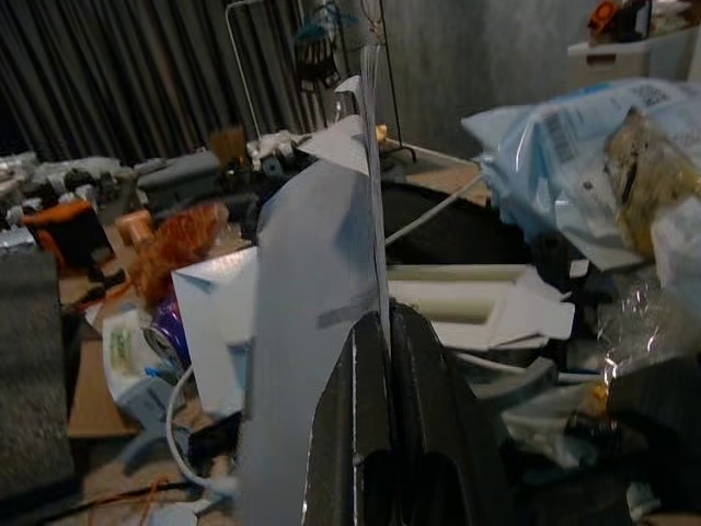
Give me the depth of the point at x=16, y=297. 34.9 centimeters
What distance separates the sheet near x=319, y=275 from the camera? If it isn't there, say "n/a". 14.8 centimeters
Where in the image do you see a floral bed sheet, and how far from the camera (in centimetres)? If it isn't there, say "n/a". n/a
